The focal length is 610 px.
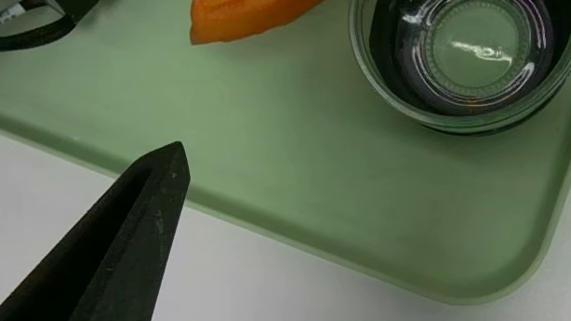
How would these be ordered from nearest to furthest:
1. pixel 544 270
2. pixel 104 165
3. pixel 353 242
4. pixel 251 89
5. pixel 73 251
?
1. pixel 73 251
2. pixel 544 270
3. pixel 353 242
4. pixel 251 89
5. pixel 104 165

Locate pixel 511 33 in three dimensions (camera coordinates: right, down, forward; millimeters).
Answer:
(89, -50, 230)

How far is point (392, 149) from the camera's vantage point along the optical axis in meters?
0.250

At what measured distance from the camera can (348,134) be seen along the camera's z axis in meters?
0.257

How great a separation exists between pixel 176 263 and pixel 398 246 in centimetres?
10.6

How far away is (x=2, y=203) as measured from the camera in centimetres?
32.7

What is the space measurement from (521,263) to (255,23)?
142mm

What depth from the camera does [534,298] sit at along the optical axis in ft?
0.741

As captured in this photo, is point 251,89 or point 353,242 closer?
point 353,242

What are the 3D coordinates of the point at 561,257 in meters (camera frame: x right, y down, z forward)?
(0.108, 0.038, 0.223)

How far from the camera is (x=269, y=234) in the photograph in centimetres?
26.5

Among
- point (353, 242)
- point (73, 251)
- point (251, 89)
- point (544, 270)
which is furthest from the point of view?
point (251, 89)

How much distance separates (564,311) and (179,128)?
7.31 inches

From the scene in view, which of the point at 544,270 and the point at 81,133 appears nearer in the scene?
the point at 544,270

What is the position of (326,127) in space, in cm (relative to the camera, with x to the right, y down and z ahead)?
(1.9, -1.4, 26.1)

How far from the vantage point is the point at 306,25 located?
267 millimetres

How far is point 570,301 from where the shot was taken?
0.221 metres

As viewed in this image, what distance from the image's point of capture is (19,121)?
32.3cm

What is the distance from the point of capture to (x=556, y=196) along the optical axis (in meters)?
0.224

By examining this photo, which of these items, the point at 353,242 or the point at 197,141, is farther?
the point at 197,141

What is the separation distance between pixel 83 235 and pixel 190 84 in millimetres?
200

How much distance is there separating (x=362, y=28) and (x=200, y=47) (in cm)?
10.2

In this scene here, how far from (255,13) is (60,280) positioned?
0.173 m
